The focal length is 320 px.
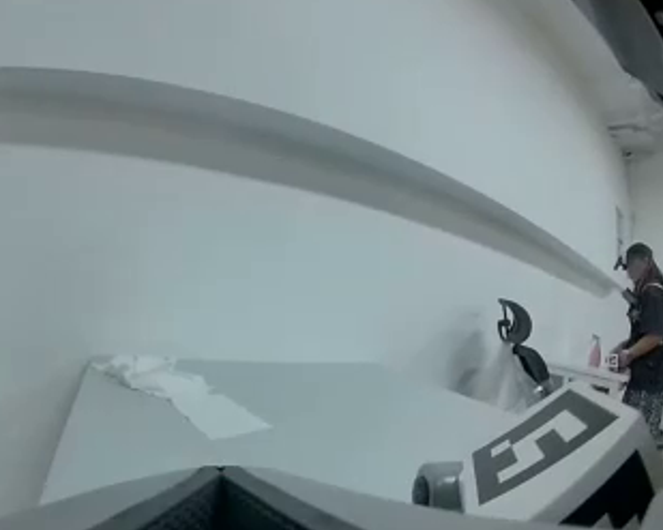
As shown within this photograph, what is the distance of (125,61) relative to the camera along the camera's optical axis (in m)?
0.652

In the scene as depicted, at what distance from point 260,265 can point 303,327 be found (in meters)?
0.266

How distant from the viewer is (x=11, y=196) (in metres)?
0.590

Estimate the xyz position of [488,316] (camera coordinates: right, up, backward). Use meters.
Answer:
(0.850, -0.254, -1.775)

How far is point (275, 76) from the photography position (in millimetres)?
898

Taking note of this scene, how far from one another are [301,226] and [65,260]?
2.454ft

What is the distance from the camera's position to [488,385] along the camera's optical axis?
55.02 inches

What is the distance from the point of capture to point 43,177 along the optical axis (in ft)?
2.118

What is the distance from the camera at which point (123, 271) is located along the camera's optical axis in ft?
2.521

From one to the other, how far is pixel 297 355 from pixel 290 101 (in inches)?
31.64

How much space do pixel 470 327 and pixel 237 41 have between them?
5.186 ft

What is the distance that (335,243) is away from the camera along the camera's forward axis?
1189 millimetres

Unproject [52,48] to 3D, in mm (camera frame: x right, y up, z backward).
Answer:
(-623, 585, -541)

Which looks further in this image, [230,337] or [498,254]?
[498,254]

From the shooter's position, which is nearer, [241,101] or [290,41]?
[241,101]

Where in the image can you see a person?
(646, 331)

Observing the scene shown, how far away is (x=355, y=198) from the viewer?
49.08 inches

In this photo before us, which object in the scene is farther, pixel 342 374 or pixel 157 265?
pixel 342 374
